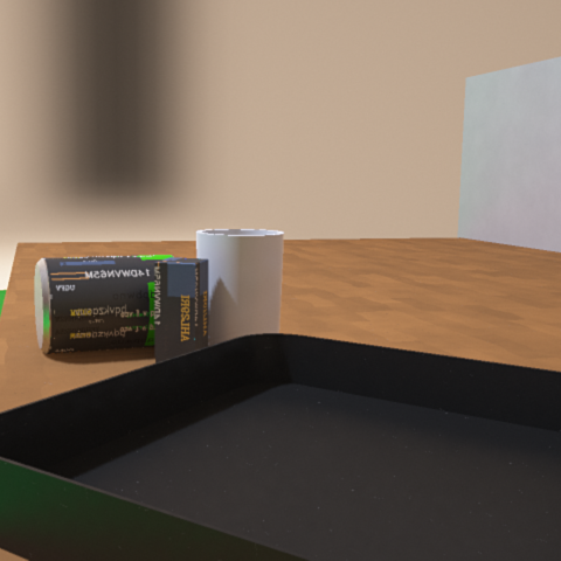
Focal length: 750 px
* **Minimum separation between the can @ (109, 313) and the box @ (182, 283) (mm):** 5 mm
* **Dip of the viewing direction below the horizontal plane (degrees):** 8 deg
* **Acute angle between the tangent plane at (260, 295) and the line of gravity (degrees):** 2 deg
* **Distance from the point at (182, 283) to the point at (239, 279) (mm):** 47 mm
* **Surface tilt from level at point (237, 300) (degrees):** 88 deg
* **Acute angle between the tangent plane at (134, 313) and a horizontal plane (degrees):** 85 deg
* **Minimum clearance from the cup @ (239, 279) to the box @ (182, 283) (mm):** 4 mm
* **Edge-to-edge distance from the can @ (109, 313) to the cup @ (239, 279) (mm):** 8 mm
